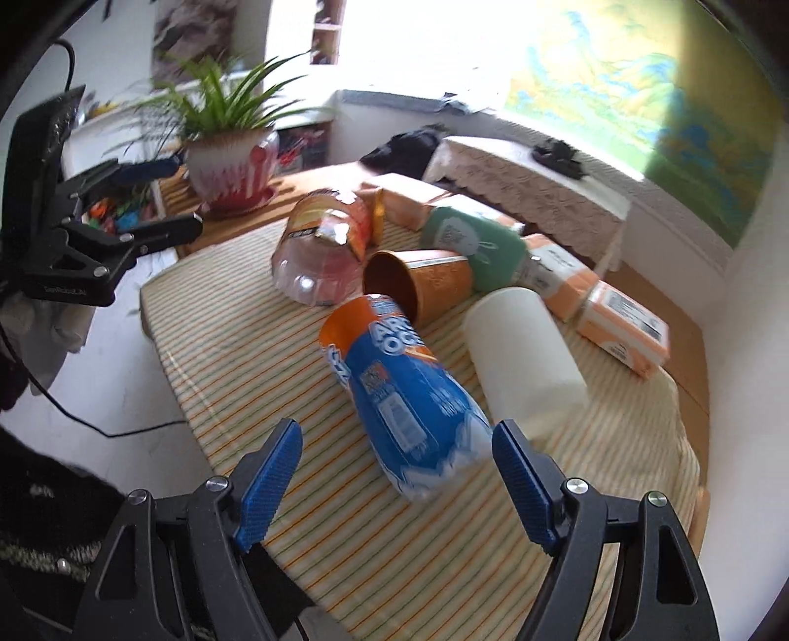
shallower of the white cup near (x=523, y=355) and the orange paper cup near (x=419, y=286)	the white cup
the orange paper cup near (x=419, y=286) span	10 cm
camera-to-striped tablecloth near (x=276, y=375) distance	23 cm
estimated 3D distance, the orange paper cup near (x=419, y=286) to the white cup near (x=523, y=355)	9 cm
